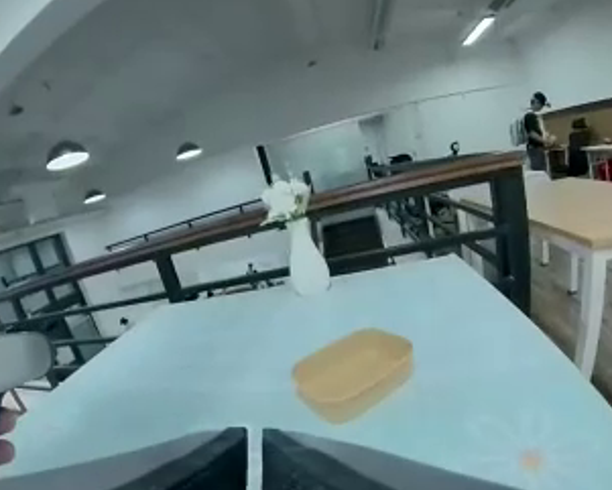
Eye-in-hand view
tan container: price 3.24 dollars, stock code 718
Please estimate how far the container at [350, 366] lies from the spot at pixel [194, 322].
approx 21.0 inches
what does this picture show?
a pale table with a tan container and a white vase of flowers on it, next to a railing in a big indoor space.
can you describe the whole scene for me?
a light-coloured table stands beside a dark railing with a wooden top, and there's a white vase with white flowers and an open tan container on it. dome-shaped lamps hang from the ceiling on the left, and another table with a wooden top is on the right. a person is standing in the background near the right edge, and the dark tips of a gripper poke in at the bottom.
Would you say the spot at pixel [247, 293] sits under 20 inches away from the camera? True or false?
false
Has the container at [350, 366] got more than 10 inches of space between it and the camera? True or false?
true
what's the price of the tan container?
it's 3.24 dollars.
